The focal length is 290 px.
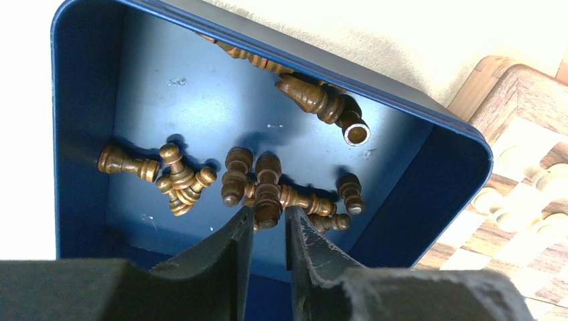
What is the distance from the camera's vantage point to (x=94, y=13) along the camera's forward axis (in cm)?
11.0

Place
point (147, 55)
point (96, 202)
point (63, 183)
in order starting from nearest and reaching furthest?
1. point (63, 183)
2. point (147, 55)
3. point (96, 202)

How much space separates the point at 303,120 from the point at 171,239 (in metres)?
0.137

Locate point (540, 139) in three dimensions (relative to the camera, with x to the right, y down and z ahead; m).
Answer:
(0.140, -0.013, 0.158)

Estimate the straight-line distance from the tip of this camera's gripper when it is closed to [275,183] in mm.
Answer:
25

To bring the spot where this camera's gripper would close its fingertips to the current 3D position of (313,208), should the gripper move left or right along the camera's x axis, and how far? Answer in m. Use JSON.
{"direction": "right", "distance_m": 0.024}

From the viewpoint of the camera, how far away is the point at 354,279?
0.033 metres

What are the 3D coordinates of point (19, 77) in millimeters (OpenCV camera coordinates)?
(-147, -47, 156)

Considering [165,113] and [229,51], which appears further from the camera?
[165,113]

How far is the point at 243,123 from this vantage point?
17.2cm

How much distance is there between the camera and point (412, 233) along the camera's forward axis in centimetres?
16.5

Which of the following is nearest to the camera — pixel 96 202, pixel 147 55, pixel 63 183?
pixel 63 183

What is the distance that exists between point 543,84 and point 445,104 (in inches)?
1.76

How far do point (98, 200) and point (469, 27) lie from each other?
237mm

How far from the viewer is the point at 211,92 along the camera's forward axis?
0.530 feet

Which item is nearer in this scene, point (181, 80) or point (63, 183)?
point (63, 183)

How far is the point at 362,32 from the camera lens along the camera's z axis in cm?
15.0

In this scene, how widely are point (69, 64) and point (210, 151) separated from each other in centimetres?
8.7

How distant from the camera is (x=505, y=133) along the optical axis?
156mm

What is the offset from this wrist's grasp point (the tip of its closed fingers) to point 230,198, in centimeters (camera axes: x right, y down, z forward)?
(-2.2, -0.7, 0.1)

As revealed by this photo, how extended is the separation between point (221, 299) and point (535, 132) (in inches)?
7.19

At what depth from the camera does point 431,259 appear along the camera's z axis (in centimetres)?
20.5

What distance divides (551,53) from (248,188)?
0.613 feet

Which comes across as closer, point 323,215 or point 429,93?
point 429,93

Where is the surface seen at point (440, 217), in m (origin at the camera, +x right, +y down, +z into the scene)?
(0.079, 0.028, 0.149)

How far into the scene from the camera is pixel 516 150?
16.0 cm

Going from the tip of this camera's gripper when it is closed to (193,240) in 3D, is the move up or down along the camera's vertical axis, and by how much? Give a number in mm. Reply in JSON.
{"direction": "down", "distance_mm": 34}
